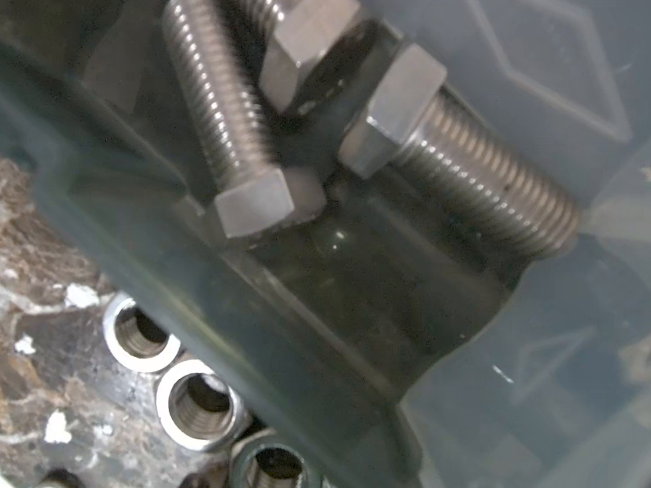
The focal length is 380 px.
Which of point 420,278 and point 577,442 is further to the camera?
point 420,278

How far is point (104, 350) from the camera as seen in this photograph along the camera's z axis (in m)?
0.101

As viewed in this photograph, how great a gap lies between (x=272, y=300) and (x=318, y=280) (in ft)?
0.042

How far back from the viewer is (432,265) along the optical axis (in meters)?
0.099

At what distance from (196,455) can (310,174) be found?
82mm

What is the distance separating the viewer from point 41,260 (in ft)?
0.324

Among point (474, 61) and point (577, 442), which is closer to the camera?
point (577, 442)

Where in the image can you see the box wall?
(160, 242)

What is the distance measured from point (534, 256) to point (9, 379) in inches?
5.67

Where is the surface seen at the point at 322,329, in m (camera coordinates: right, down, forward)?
(-0.001, 0.021, 0.101)

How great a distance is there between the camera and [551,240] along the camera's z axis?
0.284 feet

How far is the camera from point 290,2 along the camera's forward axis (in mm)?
76

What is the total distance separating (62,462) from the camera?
10.3 centimetres

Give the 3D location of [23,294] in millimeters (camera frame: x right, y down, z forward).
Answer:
(-87, 13, 99)

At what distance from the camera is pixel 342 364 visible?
9.8 cm

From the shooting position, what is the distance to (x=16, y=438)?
102 mm

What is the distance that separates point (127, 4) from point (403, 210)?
82 mm
